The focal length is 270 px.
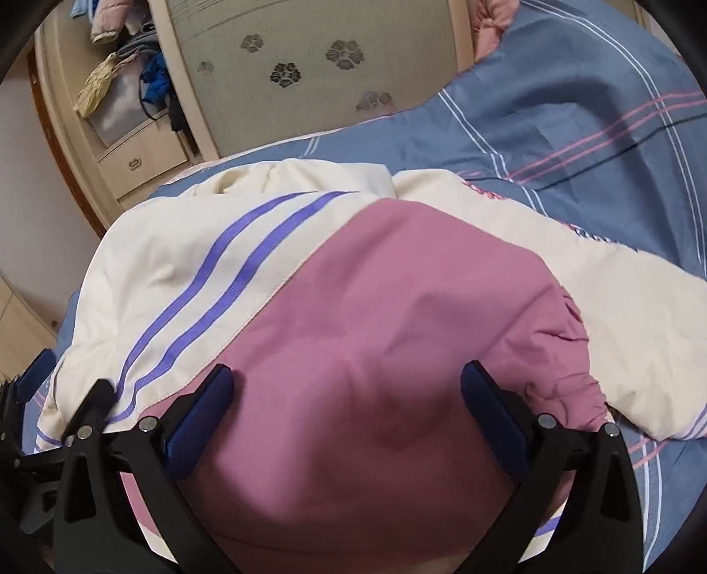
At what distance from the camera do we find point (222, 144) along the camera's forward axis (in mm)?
657

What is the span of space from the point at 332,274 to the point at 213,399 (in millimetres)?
66

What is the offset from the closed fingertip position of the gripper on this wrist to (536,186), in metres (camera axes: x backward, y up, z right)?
(-0.146, 0.173, 0.245)

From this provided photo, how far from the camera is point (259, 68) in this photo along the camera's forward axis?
1.663 ft

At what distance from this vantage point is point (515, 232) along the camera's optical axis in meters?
0.174

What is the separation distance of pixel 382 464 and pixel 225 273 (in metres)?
0.102

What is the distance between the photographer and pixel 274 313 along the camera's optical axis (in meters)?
0.104

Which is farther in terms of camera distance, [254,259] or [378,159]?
[378,159]

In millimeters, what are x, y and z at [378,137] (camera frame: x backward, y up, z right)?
(-443, 281, 54)

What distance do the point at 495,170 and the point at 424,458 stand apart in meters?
0.361

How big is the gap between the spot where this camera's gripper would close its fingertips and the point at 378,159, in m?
0.342

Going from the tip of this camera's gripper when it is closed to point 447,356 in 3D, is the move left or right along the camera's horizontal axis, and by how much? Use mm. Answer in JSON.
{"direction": "right", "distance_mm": 36}

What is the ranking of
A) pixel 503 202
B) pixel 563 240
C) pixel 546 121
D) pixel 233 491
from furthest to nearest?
1. pixel 546 121
2. pixel 503 202
3. pixel 563 240
4. pixel 233 491

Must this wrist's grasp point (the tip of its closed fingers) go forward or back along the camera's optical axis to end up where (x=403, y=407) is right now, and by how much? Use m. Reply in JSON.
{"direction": "back", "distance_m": 0.040}

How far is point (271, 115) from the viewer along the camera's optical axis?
61.9cm

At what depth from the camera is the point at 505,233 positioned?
0.577ft

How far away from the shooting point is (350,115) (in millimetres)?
642

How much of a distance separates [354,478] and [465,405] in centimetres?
4.9

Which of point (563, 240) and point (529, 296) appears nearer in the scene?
point (529, 296)

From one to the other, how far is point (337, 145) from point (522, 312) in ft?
1.535

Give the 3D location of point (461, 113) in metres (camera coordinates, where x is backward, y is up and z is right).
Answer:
(-0.393, 0.328, 0.208)

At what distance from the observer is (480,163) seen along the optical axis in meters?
0.322

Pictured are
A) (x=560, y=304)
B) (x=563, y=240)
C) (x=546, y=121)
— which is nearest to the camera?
(x=560, y=304)

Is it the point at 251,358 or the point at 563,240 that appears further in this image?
the point at 563,240

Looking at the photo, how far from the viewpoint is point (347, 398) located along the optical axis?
88 millimetres

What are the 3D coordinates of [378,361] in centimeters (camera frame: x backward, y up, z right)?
(-9.3, -2.5, 1.0)

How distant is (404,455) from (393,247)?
83 millimetres
